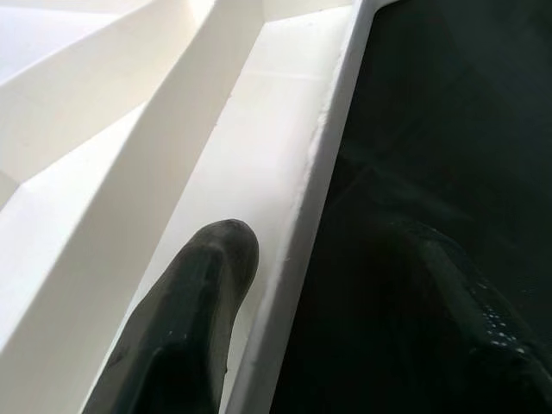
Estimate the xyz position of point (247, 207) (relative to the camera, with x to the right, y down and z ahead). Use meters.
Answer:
(-0.012, 0.001, 0.135)

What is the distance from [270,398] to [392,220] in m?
0.064

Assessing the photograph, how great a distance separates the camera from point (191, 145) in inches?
6.02

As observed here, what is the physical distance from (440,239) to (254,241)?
42mm

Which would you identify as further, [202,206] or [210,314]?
[202,206]

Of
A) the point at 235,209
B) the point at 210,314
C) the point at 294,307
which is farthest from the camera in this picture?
the point at 235,209

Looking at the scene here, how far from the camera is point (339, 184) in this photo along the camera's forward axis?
0.128 meters

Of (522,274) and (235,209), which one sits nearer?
(522,274)

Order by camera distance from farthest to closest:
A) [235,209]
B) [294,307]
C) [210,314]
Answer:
1. [235,209]
2. [294,307]
3. [210,314]

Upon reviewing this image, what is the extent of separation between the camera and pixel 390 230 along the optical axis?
8.5cm

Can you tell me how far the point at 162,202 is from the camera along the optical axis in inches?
5.47

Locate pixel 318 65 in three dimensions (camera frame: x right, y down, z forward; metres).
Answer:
(0.019, -0.068, 0.169)

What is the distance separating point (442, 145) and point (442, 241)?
0.219ft

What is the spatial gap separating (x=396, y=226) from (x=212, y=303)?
0.157 ft

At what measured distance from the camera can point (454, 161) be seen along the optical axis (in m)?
0.122

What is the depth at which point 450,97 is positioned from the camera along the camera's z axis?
14.0cm

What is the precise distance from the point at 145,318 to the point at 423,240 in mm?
56

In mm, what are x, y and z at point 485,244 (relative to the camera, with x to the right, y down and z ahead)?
(60, 11, 102)

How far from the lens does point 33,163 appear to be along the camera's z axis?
175 mm

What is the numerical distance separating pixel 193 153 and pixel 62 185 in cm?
6.8

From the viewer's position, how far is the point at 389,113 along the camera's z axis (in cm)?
14.1

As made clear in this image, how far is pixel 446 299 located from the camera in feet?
0.203

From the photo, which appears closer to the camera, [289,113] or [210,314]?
[210,314]
